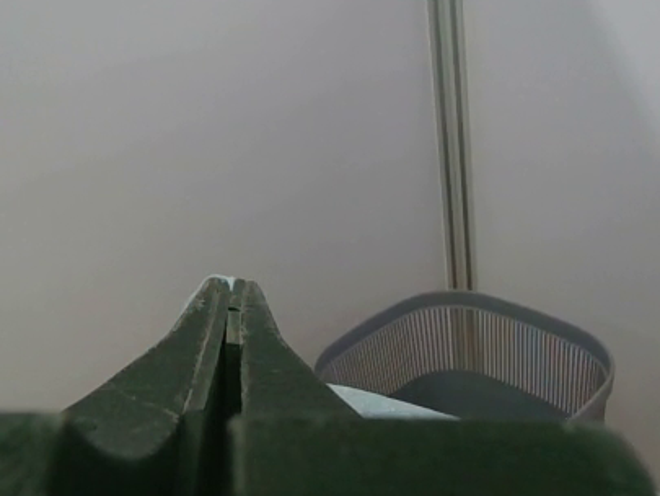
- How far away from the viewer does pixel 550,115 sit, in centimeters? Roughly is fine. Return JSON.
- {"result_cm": 81}
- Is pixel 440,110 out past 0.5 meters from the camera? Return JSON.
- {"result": true}
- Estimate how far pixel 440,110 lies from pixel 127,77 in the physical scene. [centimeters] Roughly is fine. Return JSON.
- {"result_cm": 42}
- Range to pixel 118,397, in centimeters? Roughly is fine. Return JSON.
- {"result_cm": 9}
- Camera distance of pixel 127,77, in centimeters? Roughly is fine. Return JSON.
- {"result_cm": 69}
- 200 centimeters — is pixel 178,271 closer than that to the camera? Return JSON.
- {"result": true}
